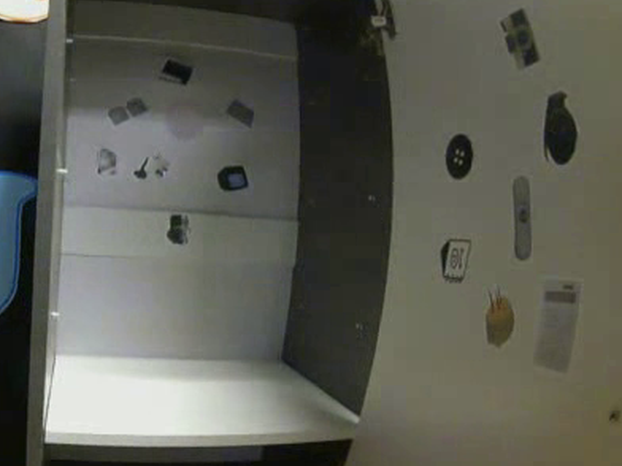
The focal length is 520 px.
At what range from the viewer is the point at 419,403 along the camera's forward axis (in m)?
0.464

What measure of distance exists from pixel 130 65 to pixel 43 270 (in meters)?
0.466

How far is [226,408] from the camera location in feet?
1.762

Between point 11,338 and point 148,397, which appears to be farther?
point 11,338

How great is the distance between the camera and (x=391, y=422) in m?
0.493

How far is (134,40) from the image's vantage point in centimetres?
70.7

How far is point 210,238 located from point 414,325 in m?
0.369

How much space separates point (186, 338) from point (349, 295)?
0.871ft

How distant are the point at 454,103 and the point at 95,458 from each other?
0.706 meters

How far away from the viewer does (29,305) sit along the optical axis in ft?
2.435

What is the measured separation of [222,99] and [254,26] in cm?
16.3

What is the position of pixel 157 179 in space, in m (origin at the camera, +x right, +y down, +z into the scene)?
(-0.221, -0.090, 0.719)

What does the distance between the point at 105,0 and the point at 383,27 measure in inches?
16.75

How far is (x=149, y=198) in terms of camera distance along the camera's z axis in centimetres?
71.3

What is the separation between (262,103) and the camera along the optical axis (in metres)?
0.791

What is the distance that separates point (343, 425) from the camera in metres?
0.533

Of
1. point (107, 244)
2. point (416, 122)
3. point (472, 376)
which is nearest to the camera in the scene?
point (472, 376)

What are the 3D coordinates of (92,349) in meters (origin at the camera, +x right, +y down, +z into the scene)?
(-0.306, 0.193, 0.661)

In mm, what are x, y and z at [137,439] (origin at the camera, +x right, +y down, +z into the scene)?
(-147, 221, 419)

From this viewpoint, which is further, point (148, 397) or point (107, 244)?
point (107, 244)

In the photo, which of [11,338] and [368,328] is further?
[11,338]

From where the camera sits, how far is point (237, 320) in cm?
76.2

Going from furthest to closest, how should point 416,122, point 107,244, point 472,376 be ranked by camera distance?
point 107,244 > point 416,122 > point 472,376
